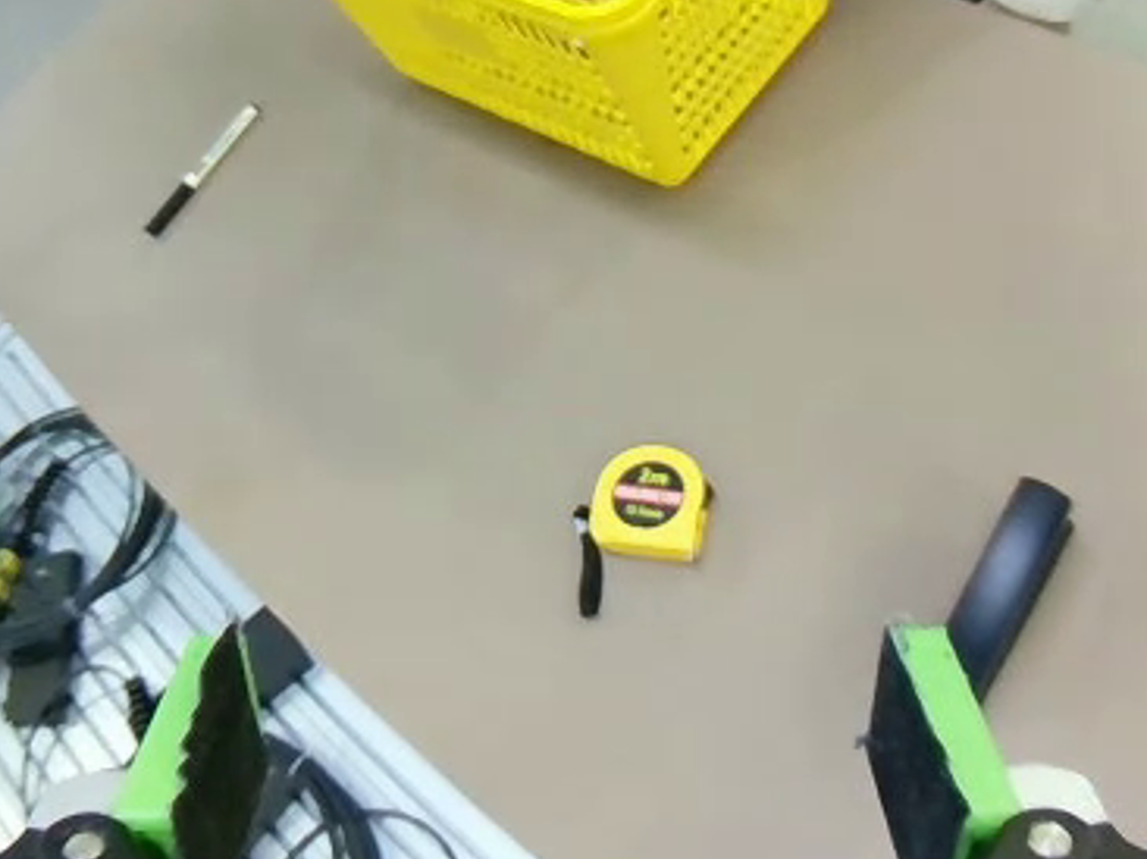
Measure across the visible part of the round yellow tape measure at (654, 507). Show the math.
Physical size: about 7.6 cm
Edge pixels: (584, 547), (707, 478)
Apparent size = sqrt((707 - 584)^2 + (547 - 478)^2) = 141 px
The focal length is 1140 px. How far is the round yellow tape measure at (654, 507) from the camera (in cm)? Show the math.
Depth = focal length * physical size / apparent size = 1140 * 7.6 / 141 = 61.4 cm
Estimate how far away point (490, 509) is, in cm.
63.7
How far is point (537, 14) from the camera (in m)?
0.579
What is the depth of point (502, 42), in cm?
66.8
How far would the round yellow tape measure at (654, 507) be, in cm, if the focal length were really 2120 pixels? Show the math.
Depth = focal length * physical size / apparent size = 2120 * 7.6 / 141 = 114.3 cm
